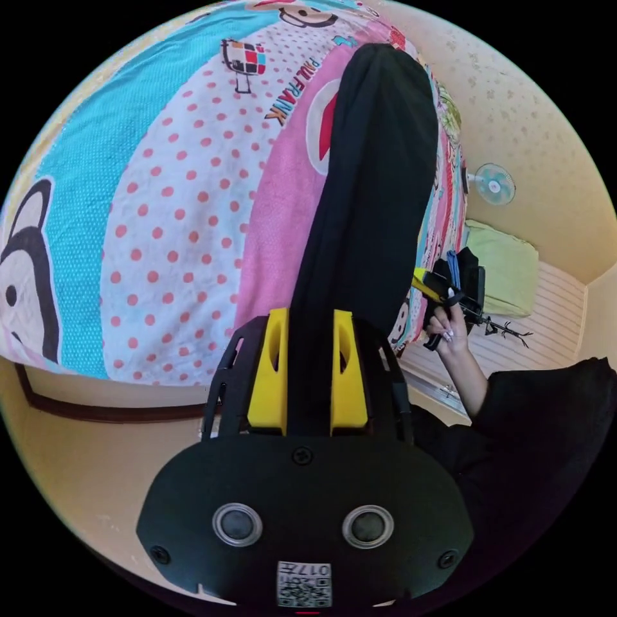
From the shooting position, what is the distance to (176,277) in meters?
0.101

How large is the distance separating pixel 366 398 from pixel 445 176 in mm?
900

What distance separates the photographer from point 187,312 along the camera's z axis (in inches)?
4.46

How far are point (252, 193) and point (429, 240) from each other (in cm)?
57.2

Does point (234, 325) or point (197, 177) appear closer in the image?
point (197, 177)

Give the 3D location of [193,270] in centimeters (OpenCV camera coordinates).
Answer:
(-8.4, -3.1, 10.9)

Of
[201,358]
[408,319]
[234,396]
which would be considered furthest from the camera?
[408,319]

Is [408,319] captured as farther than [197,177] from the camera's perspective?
Yes

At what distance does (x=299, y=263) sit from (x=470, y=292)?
2.387 feet

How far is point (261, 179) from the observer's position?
0.396 ft

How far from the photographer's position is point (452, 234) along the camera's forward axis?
2.319 ft

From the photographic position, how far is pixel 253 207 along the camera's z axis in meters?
0.125

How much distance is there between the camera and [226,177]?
10.1 cm

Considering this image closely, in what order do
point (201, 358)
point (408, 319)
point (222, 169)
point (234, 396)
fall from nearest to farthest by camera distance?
1. point (234, 396)
2. point (222, 169)
3. point (201, 358)
4. point (408, 319)

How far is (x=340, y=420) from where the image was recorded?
0.063 meters

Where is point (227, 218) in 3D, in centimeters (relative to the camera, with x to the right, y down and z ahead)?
(-6.2, -7.1, 11.4)

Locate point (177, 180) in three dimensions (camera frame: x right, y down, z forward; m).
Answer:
(-0.088, -0.089, 0.078)

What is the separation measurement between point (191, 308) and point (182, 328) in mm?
17

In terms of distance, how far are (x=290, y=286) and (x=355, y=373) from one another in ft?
0.368

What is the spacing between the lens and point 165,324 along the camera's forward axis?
102 millimetres

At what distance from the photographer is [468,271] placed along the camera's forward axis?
0.528 m

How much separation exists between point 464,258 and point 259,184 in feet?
2.521

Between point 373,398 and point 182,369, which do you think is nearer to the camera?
point 373,398
